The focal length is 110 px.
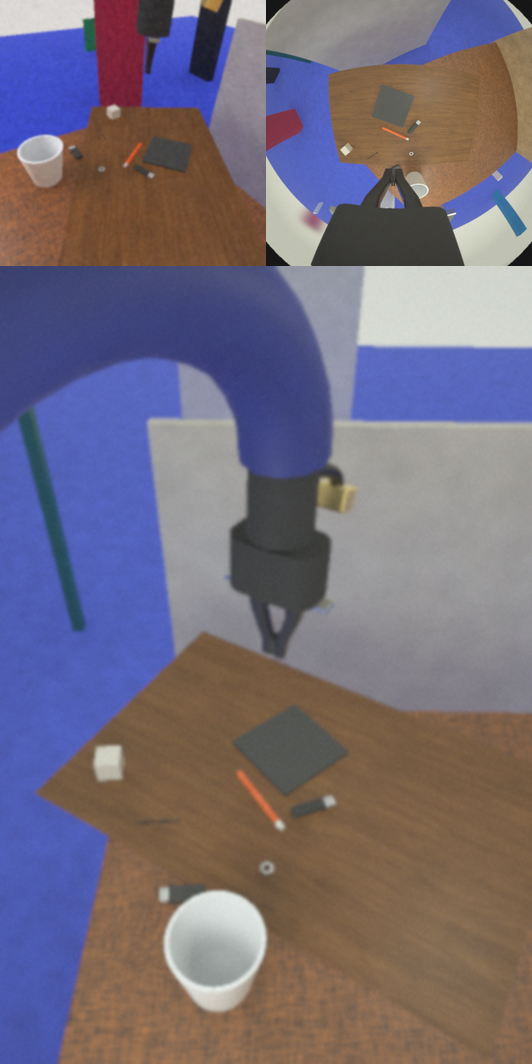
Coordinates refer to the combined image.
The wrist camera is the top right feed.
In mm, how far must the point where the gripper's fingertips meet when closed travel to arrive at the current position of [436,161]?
306

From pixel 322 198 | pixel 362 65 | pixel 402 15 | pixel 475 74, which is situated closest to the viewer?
pixel 475 74

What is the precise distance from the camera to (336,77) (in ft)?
0.957

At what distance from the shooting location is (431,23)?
467 mm

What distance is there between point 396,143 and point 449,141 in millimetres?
196

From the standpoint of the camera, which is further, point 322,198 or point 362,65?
point 322,198

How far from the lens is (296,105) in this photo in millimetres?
1071

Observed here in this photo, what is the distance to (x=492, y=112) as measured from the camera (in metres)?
0.327

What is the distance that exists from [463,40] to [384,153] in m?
1.593

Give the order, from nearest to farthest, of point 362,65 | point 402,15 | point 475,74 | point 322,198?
1. point 475,74
2. point 402,15
3. point 362,65
4. point 322,198

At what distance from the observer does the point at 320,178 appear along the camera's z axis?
150.1 cm

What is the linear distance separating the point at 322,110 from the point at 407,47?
124.0 centimetres

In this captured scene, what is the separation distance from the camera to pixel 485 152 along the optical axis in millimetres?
388

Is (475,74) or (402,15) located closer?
(475,74)

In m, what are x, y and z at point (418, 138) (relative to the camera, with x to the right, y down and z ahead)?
(0.066, 0.020, 0.363)

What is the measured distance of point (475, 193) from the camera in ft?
5.414

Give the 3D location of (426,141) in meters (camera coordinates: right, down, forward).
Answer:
(0.096, 0.031, 0.366)

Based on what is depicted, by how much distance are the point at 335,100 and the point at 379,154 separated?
0.258 meters

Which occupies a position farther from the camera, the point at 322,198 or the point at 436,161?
the point at 322,198

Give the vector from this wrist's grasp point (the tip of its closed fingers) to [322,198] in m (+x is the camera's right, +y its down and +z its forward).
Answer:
(-1.803, 1.510, 1.596)

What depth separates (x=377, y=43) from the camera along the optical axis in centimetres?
52.6

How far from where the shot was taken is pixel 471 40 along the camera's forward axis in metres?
0.800

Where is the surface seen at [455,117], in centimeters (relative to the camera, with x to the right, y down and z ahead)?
(19.8, -5.4, 33.8)

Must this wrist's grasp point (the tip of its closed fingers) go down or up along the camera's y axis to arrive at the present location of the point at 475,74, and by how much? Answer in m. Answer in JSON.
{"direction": "up", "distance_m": 0.268}

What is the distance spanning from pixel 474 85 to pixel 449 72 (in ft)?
0.368

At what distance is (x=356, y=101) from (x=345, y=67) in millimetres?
531

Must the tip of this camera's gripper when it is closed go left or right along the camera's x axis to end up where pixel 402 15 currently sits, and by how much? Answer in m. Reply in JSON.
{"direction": "right", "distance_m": 0.024}
